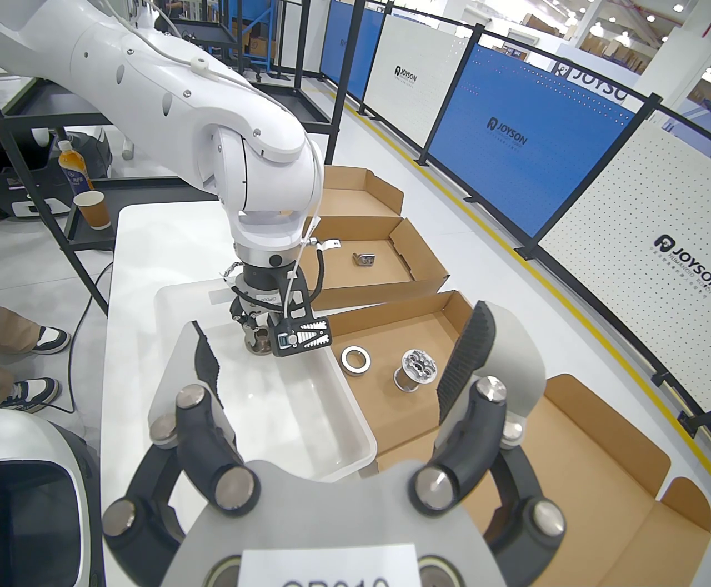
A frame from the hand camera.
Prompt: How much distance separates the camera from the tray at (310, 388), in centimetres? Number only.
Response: 39.1

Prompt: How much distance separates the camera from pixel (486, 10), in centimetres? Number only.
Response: 268.1

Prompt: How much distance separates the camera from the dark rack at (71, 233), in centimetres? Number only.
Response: 60.4

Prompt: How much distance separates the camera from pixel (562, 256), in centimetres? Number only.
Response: 109.8

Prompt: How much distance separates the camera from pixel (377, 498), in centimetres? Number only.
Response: 5.6

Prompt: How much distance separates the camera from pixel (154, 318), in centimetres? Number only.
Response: 39.9

